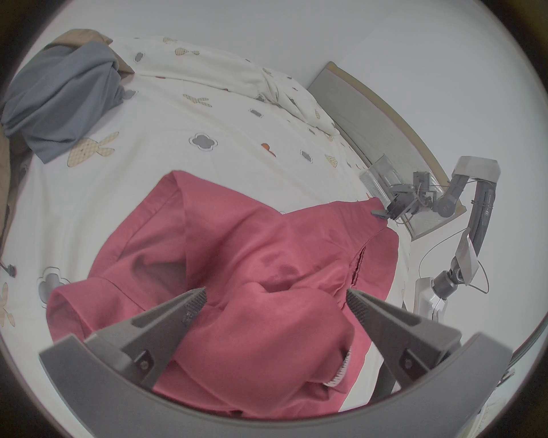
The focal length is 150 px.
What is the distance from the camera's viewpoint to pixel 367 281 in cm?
22.5

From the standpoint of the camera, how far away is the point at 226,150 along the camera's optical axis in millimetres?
227

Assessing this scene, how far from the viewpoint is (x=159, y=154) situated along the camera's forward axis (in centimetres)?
15.8

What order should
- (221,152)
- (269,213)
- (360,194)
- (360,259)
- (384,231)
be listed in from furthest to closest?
(360,194), (384,231), (360,259), (221,152), (269,213)

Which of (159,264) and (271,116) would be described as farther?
(271,116)

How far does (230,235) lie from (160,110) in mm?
283

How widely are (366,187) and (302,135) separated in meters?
0.363

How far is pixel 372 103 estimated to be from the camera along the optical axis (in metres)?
0.739

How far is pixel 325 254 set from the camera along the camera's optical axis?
0.187 metres

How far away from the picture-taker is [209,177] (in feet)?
0.604

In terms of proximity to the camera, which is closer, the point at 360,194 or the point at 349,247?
the point at 349,247

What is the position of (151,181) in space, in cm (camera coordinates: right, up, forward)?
(-14.2, 4.4, 13.8)

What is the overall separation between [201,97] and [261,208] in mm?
365

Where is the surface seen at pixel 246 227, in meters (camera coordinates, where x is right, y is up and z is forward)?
(-0.023, -0.007, 0.126)

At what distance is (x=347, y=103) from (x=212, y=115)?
1111mm

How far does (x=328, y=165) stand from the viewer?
437 mm

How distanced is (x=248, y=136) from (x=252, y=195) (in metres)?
0.161

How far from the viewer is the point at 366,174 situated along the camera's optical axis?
0.575 m

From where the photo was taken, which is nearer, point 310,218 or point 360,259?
point 310,218

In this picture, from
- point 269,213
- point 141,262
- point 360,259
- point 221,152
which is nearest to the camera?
point 141,262

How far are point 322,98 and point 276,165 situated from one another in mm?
1200

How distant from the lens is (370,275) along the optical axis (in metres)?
0.240

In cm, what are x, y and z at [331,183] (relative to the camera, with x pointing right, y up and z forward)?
(15.6, 9.8, 38.0)
